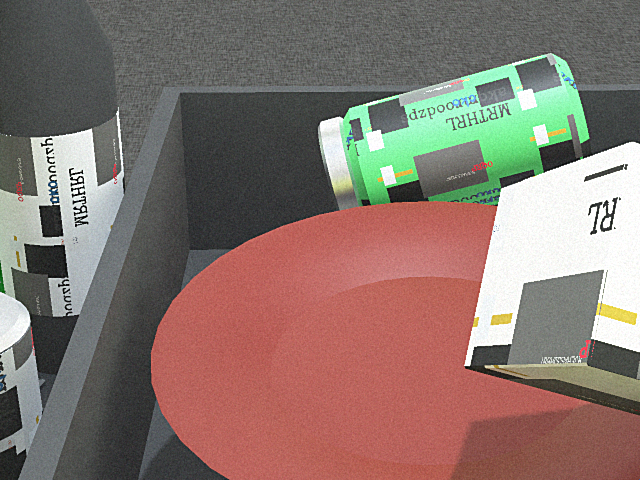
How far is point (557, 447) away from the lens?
0.473 metres

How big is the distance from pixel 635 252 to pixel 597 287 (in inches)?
0.64

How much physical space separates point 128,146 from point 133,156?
0.256ft

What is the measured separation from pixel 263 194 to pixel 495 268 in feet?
1.275

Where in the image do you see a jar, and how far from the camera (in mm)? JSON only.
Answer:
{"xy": [457, 137], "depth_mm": 639}

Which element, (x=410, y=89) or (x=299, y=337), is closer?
(x=299, y=337)

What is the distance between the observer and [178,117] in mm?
766

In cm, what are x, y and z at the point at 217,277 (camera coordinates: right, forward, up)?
(-5.1, 58.2, -1.9)

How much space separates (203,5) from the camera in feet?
15.126

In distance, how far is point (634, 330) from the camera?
357 mm

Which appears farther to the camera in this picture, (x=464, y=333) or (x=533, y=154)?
(x=533, y=154)

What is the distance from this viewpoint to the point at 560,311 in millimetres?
377

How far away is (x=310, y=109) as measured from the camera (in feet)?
2.554

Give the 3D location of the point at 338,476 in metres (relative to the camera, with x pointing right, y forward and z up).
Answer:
(0.007, 0.460, -0.093)

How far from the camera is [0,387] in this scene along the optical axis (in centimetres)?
49.4

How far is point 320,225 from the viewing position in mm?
621

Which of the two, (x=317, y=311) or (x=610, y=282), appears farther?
(x=317, y=311)

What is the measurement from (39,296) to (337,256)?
18.1 cm
